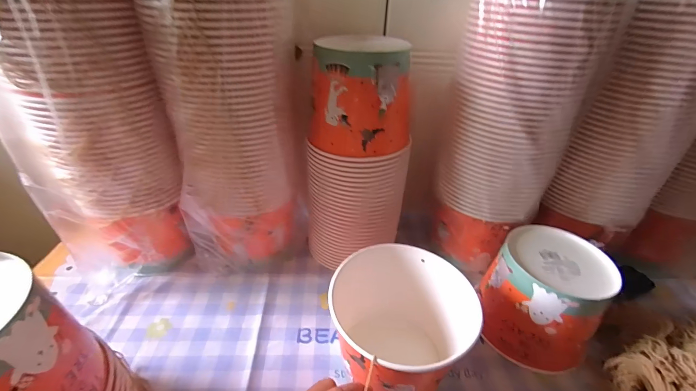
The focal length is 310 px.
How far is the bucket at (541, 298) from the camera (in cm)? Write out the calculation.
Edges: (578, 236), (509, 360)
True span: about 19.8 cm
Span in pixels = sqrt((578 - 509)^2 + (360 - 236)^2) = 142 px
Distance from the camera = focal length * true span / span in pixels = 310 * 19.8 / 142 = 43.2 cm
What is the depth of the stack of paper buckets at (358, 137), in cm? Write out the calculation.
Edges: (340, 35), (337, 266)
True span: about 35.8 cm
Span in pixels = sqrt((340 - 337)^2 + (266 - 35)^2) = 231 px
Distance from the camera = focal length * true span / span in pixels = 310 * 35.8 / 231 = 48.0 cm
